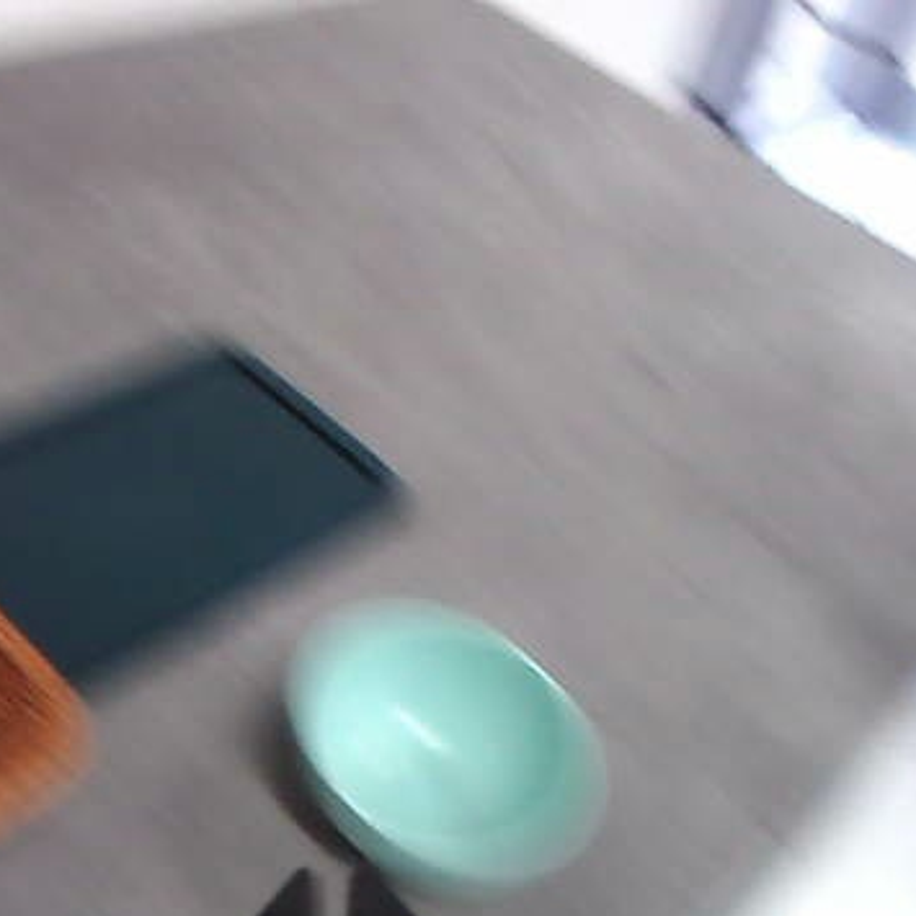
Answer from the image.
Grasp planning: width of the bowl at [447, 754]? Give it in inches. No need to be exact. 6 inches
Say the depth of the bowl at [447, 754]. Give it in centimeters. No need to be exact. 53 centimeters
